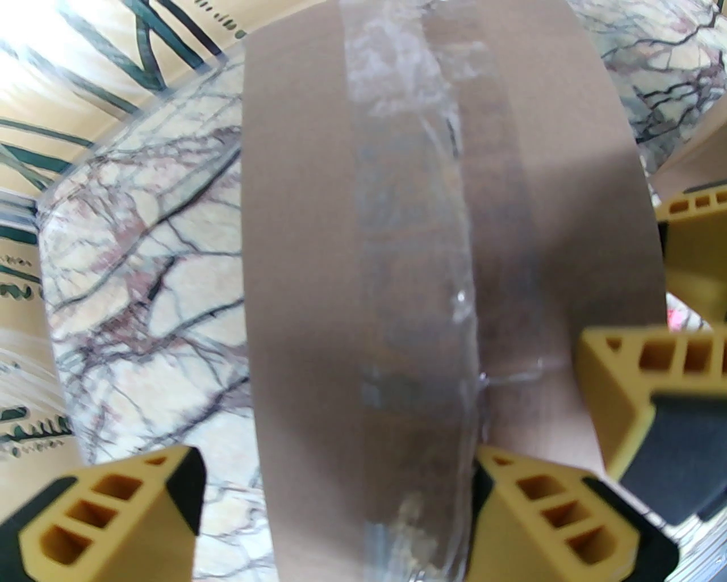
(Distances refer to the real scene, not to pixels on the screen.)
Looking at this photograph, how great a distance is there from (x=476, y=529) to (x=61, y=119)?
1.612 feet

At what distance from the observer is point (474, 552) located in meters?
0.069

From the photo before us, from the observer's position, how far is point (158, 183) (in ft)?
1.072

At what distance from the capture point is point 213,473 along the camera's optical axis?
0.943ft

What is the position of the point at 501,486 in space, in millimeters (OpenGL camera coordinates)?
(36, -43, -64)

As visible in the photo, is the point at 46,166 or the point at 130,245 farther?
the point at 46,166

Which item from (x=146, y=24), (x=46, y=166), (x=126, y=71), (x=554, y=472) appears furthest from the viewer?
(x=46, y=166)

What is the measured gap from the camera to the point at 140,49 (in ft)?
0.953

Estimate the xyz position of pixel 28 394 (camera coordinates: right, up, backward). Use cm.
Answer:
(-39.5, -15.0, -35.0)

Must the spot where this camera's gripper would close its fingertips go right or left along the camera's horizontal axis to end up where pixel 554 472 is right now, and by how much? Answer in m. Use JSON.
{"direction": "right", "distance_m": 0.056}

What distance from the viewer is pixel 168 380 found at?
0.305 m

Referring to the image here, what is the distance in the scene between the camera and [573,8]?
0.231 metres

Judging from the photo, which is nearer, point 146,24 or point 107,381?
point 146,24

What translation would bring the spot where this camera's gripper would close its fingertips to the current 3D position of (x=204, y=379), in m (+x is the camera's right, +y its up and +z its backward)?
(-0.098, -0.037, -0.204)

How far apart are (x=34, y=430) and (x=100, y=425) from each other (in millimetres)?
137

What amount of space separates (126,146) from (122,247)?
0.113 metres

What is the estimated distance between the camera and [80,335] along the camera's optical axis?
34.3 cm

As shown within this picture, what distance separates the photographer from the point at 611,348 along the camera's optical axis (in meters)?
0.076

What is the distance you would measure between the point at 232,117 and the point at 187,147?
0.052 metres

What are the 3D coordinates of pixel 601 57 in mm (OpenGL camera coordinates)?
(250, 203, -223)

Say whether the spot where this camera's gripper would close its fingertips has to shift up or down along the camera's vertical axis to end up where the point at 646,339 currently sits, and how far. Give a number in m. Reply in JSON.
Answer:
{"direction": "up", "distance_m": 0.031}

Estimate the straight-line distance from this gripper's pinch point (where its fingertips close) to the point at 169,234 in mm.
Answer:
278

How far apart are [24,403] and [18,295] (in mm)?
152

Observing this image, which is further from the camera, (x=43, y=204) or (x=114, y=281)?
(x=43, y=204)

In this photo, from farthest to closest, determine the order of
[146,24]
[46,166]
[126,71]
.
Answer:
[46,166], [126,71], [146,24]

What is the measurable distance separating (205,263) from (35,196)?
1.208ft

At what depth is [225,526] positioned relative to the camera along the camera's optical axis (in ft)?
0.922
